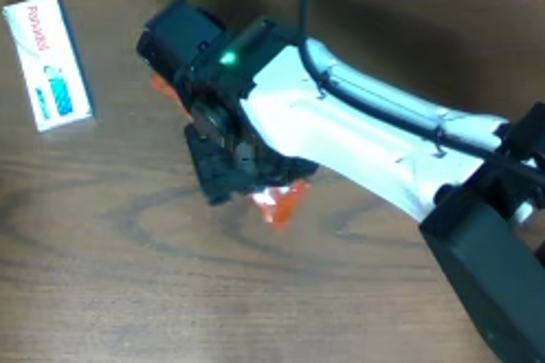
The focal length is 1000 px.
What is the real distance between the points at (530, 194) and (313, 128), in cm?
12.7
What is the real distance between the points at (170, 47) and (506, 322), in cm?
32.3
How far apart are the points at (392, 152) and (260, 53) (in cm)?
14.3
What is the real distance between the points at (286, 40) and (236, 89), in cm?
4.6
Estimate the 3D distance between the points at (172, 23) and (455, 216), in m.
0.31
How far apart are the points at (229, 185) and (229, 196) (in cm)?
2.7
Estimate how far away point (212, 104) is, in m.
0.66
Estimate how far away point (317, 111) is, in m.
0.58
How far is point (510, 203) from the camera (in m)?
0.51
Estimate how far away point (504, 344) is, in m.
0.51
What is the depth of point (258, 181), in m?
0.81
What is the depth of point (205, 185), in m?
0.81
